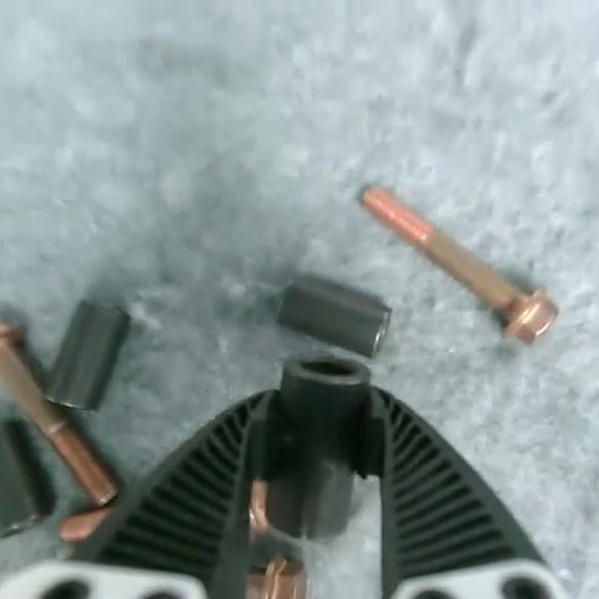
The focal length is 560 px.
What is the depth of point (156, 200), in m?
0.20
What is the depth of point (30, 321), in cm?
19.9
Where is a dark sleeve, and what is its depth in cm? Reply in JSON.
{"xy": [318, 436], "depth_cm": 11.3}
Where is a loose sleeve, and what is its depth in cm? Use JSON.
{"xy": [335, 316], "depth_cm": 17.5}
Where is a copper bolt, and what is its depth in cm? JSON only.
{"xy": [452, 262], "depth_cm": 18.2}
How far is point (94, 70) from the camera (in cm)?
21.7
